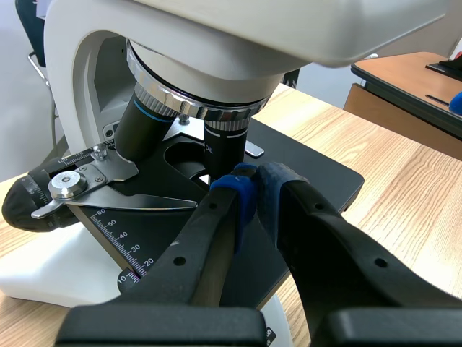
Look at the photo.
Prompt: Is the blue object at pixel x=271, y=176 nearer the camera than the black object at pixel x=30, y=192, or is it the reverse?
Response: The blue object.

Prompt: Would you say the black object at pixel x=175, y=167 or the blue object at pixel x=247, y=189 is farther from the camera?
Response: The black object.

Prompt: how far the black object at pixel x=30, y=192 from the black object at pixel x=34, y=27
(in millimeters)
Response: 1122 mm.

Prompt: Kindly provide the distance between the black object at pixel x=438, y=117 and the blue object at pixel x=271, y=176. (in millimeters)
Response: 838 mm.

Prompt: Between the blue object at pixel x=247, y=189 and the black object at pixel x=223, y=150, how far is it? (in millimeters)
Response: 33 mm.

